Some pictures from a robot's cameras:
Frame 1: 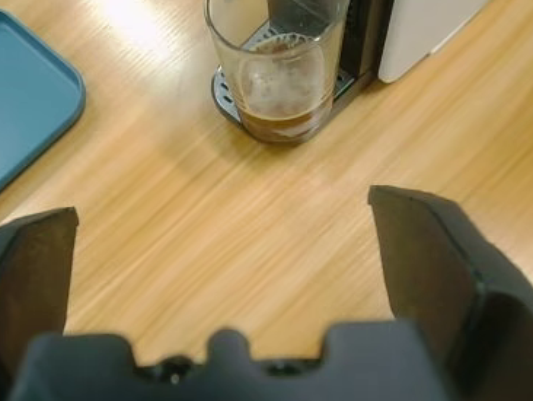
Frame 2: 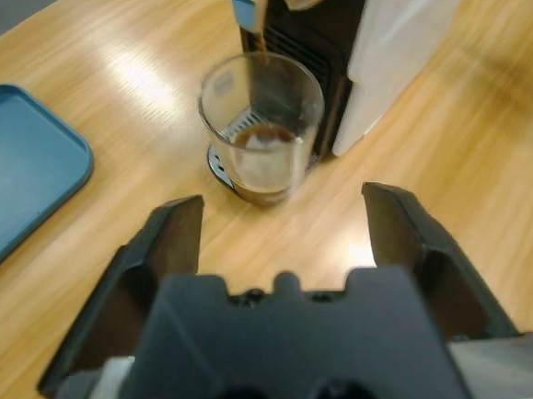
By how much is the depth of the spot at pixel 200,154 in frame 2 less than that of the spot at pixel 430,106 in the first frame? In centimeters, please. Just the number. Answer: 4.2
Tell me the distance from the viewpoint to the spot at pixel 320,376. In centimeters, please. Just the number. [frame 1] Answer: 5.1
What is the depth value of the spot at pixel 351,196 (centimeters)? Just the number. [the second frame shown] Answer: 25.4
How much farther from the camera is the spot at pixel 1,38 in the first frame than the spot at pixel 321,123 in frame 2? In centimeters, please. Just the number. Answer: 17.2
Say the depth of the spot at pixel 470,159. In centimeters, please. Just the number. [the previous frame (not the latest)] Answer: 29.9
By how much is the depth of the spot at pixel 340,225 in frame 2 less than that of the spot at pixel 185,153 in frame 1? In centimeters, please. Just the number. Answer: 7.8
